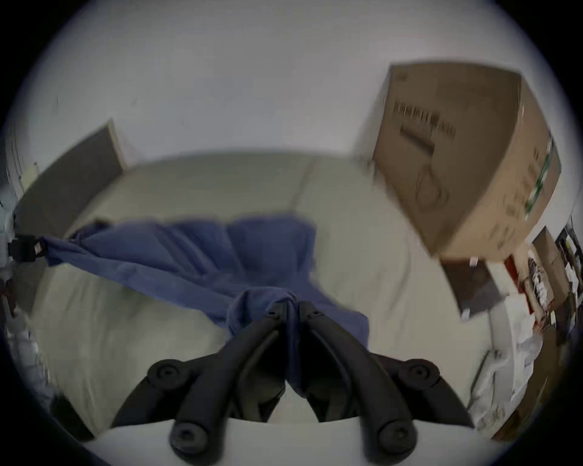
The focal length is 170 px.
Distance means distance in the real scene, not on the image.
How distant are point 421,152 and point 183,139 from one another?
102.7 cm

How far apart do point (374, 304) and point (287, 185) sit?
1.117 feet

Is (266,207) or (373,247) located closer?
(373,247)

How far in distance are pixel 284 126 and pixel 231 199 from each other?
0.488m

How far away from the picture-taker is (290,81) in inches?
20.13

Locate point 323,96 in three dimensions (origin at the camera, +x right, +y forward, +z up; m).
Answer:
(0.132, 0.548, 0.558)

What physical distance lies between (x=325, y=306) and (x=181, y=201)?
41.1 centimetres

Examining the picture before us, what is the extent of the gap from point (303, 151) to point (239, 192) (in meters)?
0.348

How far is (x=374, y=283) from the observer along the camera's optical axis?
0.836 ft

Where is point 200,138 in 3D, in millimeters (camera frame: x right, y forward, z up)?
(-456, 701, 475)

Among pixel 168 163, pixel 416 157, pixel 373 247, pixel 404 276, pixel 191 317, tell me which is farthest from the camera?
pixel 168 163

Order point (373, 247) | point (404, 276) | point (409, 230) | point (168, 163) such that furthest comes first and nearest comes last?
1. point (168, 163)
2. point (409, 230)
3. point (373, 247)
4. point (404, 276)

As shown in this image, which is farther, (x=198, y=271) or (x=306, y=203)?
(x=306, y=203)

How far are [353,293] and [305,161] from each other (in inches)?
17.91

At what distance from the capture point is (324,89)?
526 millimetres

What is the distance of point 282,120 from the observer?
2.114 feet

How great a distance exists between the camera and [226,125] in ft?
2.159

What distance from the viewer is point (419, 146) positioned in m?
0.371

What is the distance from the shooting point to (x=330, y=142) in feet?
2.299

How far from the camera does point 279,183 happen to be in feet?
1.448

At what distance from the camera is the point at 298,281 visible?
0.789ft

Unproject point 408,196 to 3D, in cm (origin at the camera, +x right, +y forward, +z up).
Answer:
(35.9, 44.5, 11.3)

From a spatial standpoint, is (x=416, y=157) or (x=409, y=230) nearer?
(x=409, y=230)
